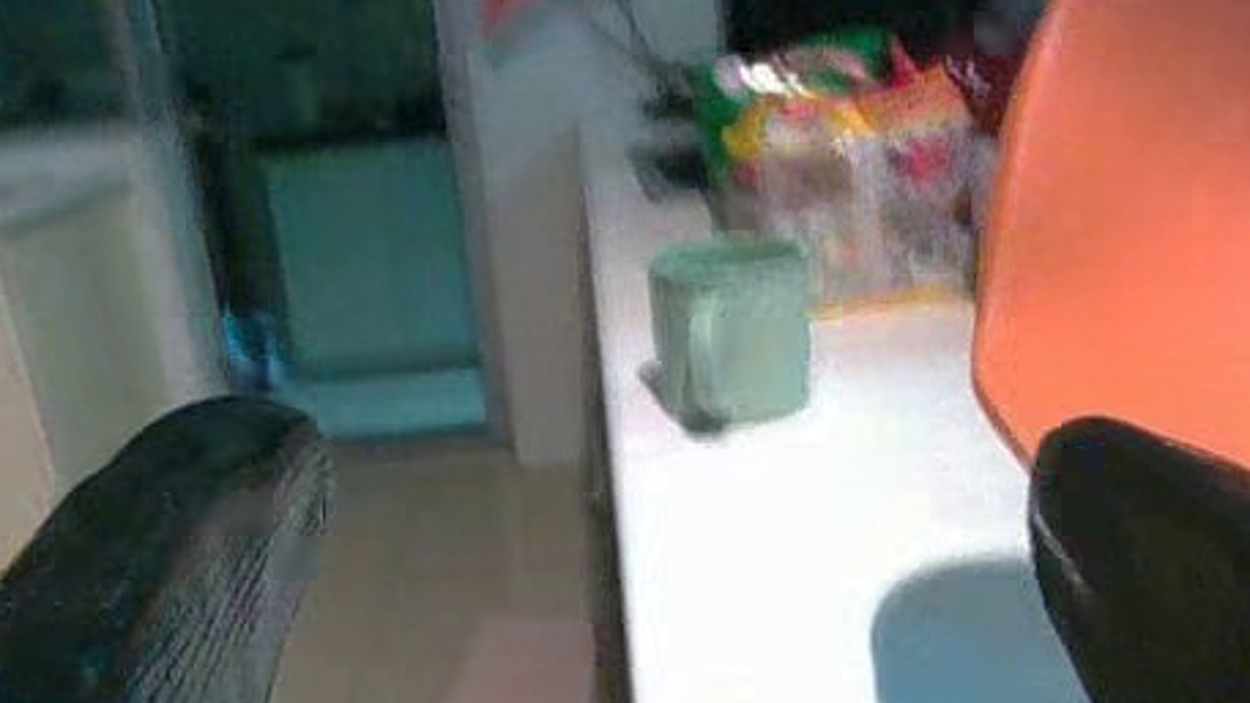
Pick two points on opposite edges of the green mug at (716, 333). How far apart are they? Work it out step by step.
Actual size ≈ 7.4 cm
Edge pixels: (655, 333), (810, 333)
Apparent size = 810 − 655 = 155 px
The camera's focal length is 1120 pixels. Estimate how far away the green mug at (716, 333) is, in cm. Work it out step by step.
Depth = focal length × actual size ÷ apparent size = 1120 × 7.4 ÷ 155 = 53.5 cm
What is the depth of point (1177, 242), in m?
0.25
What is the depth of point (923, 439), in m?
0.51
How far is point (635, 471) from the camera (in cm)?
51.5
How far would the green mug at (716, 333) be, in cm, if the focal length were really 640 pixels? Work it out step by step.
Depth = focal length × actual size ÷ apparent size = 640 × 7.4 ÷ 155 = 30.6 cm
